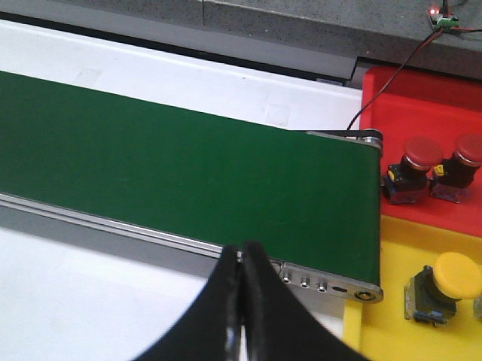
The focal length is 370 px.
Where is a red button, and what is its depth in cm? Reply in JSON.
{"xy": [422, 150], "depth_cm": 36.4}
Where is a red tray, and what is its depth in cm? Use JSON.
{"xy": [435, 107], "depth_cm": 52.0}
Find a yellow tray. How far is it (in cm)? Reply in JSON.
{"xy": [377, 331], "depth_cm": 33.0}
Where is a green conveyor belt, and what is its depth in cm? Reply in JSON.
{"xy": [199, 176], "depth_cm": 34.4}
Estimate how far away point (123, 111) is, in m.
0.393
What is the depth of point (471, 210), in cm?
41.3
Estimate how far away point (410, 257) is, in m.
0.376
